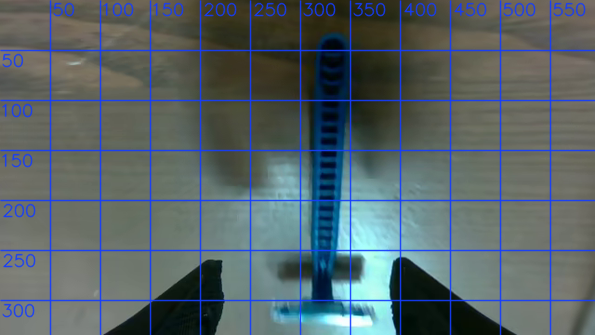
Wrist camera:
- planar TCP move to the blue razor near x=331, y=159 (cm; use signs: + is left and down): -1.3, -2.7
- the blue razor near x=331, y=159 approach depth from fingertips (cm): 2.8
